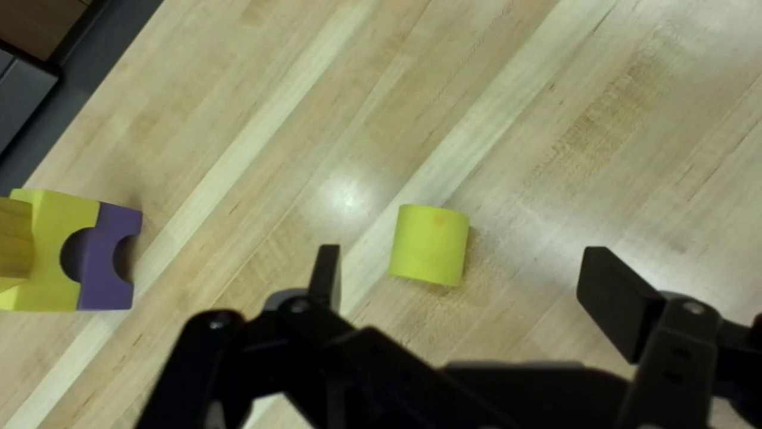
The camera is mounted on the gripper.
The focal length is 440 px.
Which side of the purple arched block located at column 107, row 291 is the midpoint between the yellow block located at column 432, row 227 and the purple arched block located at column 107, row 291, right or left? right
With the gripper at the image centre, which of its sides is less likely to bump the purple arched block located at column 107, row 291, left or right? right
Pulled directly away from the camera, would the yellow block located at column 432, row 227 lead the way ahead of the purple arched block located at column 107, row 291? no
